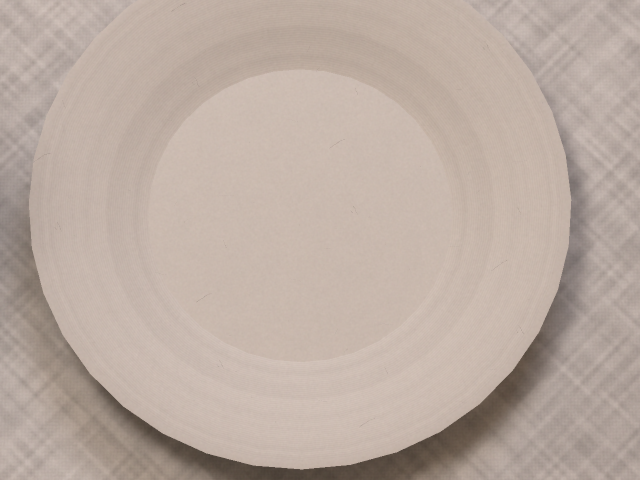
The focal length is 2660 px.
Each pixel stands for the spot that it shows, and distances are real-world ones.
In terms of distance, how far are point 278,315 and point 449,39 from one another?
121 mm

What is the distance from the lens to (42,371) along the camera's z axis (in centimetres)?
97.1

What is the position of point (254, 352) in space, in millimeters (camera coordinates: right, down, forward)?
(-24, 41, 969)

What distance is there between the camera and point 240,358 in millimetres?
967

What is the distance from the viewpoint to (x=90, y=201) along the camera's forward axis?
38.39 inches

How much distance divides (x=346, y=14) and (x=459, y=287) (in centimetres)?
11.2

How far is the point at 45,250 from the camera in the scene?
963 mm

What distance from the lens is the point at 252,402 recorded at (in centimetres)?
95.7

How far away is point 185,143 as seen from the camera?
0.990 m

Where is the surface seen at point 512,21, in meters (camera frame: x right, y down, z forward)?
(0.073, -0.083, 1.008)

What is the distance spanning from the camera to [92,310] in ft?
3.152

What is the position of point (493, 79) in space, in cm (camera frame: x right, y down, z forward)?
(6.4, -5.9, 98.4)

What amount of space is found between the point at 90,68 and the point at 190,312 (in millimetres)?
97

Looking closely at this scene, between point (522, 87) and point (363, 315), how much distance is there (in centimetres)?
10.3

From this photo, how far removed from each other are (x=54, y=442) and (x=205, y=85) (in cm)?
14.5

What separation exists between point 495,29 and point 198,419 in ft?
0.597

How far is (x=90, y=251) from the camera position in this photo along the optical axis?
3.181 ft

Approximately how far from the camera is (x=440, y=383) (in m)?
0.955
